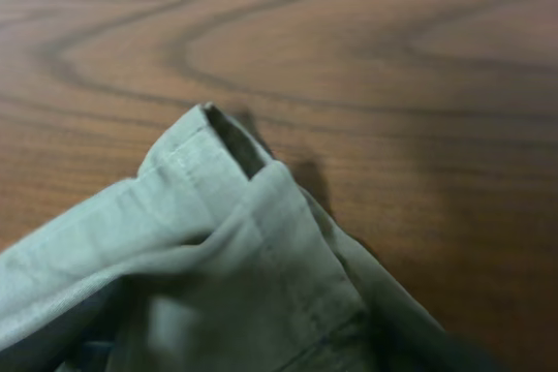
Horizontally, the garment at (197, 273) is offset from the gripper to the left.
The along-axis distance from the fingertips to the garment at (197, 273) works out to 23 mm.
